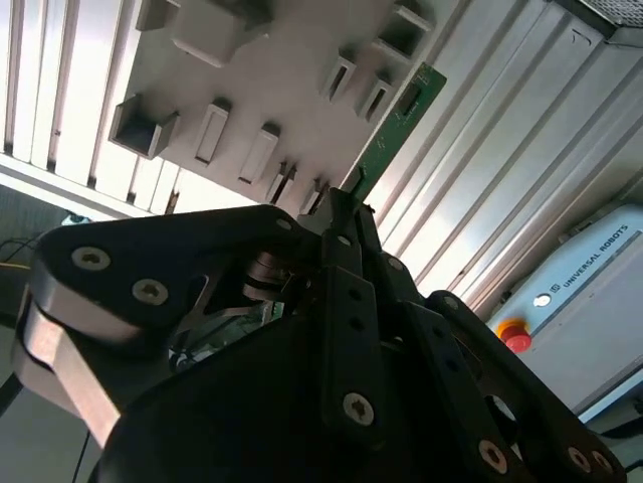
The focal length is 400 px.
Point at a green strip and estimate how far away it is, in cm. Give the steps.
Location: (427, 83)
Edges: (352, 194), (435, 71)
Span in pixels = sqrt((435 - 352)**2 + (194 - 71)**2) = 148 px
Actual span ~ 5.6 cm
Depth = focal length * actual span / span in pixels = 400 * 5.6 / 148 = 15.1 cm
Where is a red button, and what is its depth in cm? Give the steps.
Location: (514, 336)
Edges: (506, 327), (527, 349)
Span in pixels = sqrt((527 - 506)**2 + (349 - 327)**2) = 30 px
Actual span ~ 3.1 cm
Depth = focal length * actual span / span in pixels = 400 * 3.1 / 30 = 41.3 cm
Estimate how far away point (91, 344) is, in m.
0.071
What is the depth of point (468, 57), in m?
0.329
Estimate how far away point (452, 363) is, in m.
0.087
